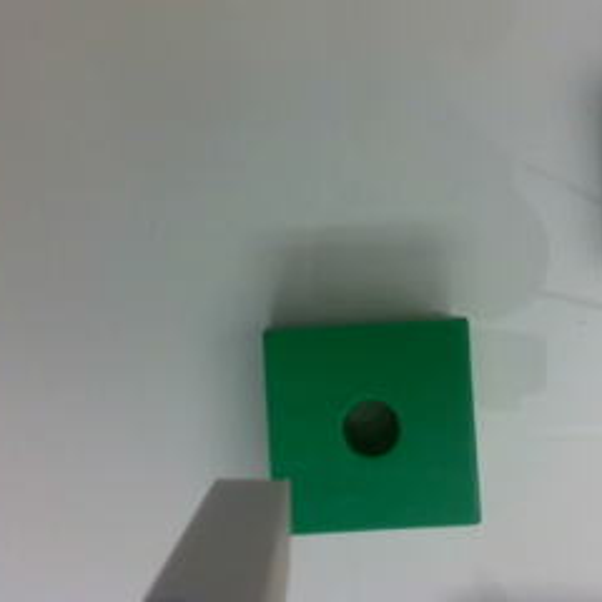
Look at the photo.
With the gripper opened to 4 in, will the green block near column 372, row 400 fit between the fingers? yes
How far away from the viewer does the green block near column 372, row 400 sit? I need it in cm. 23.6 cm
